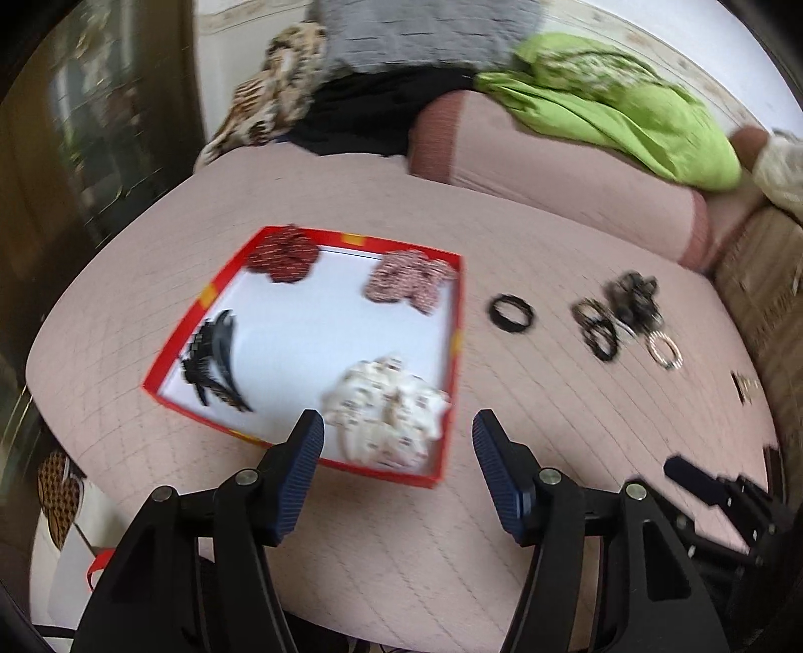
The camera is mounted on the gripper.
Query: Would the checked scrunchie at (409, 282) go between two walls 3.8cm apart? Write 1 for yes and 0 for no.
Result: 0
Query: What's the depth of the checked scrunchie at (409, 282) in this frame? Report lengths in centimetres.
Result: Approximately 31.6cm.
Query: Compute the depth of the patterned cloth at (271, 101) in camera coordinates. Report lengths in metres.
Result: 0.578m, roughly.
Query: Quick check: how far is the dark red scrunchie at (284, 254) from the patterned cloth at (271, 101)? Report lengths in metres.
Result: I'd say 0.611m.
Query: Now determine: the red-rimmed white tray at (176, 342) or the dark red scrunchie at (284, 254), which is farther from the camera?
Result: The dark red scrunchie is further.
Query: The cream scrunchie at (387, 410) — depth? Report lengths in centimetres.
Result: 21.5cm from the camera.
